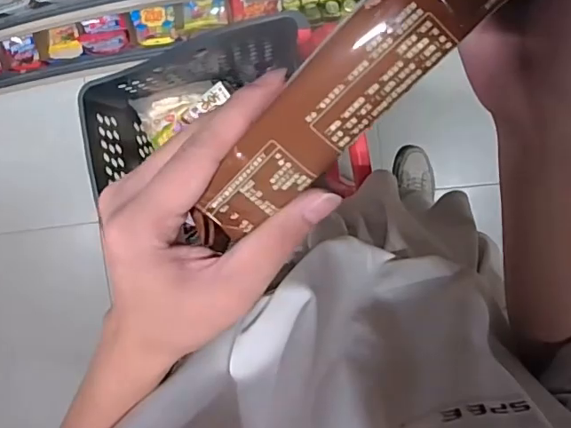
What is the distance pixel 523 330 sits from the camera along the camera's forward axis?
0.33 meters

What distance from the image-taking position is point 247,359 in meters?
0.32

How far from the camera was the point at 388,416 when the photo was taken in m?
0.26

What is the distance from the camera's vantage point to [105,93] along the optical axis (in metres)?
1.03

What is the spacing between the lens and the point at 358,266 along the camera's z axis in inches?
14.48

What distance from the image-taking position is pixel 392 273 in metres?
0.38

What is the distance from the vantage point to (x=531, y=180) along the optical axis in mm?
244

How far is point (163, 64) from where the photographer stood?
1017mm
